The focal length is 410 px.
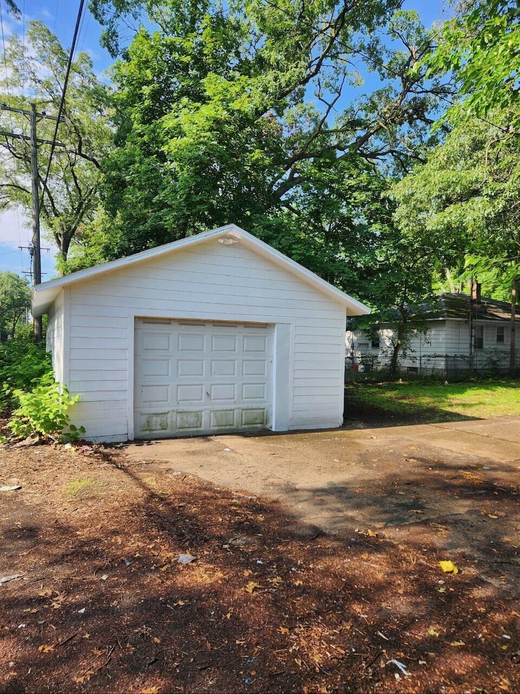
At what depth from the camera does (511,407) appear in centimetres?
1223

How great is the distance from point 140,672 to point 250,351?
6.42m

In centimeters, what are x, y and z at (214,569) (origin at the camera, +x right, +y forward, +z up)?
(-34, 315, -169)

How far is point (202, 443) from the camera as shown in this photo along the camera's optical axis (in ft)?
23.7

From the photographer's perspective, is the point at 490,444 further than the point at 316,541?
Yes

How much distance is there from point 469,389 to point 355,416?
867 centimetres

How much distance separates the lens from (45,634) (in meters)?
2.39

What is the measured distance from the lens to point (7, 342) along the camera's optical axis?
17953 millimetres

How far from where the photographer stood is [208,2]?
16328 mm

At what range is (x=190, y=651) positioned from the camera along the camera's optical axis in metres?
2.27

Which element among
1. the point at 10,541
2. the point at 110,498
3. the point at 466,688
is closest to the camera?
the point at 466,688

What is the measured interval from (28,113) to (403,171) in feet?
50.8

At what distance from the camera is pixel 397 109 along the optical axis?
16406 mm

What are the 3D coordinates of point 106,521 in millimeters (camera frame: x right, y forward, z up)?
(-1456, 3926, -1656)

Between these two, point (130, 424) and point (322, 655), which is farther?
point (130, 424)

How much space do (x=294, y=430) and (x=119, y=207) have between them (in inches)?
431

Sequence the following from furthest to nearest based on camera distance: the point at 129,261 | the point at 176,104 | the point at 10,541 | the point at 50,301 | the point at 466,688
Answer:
the point at 176,104 → the point at 50,301 → the point at 129,261 → the point at 10,541 → the point at 466,688

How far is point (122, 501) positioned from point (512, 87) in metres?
9.03

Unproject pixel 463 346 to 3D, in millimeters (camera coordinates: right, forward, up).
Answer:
(10818, 21969, 43)

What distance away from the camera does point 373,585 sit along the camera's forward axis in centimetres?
296

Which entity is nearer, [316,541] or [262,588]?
[262,588]

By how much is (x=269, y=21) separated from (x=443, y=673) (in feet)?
62.8

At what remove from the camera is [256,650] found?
7.53 ft
